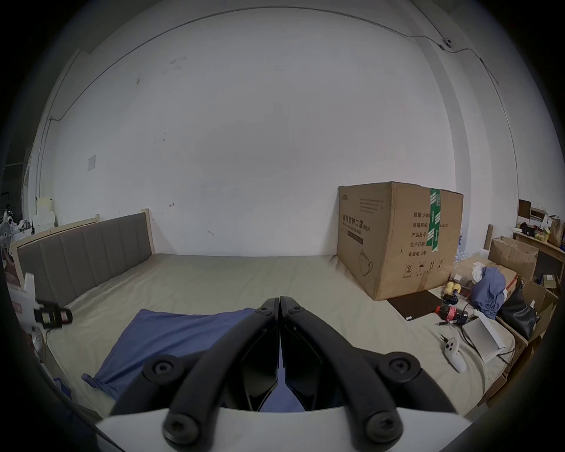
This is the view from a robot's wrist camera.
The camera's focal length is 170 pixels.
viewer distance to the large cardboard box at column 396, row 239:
22.0 inches.
